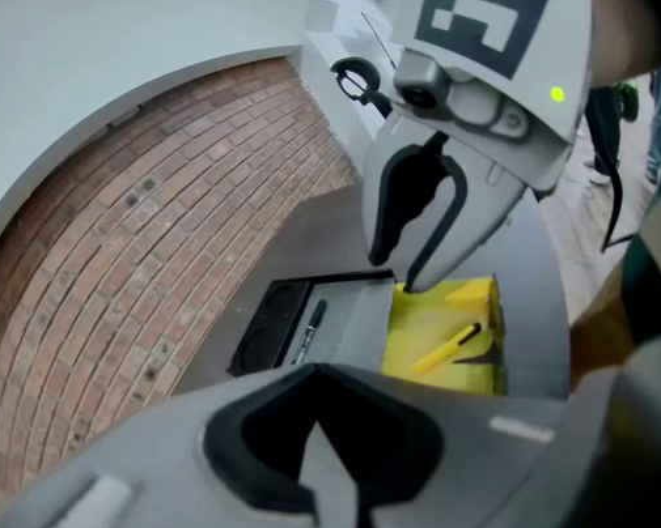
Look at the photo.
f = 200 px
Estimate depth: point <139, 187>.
Around 15.5 inches
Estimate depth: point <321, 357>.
Around 9.7 inches
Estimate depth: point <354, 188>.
Around 26.9 inches
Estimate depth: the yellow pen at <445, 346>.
Around 8.8 inches
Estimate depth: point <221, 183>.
Around 23.5 inches
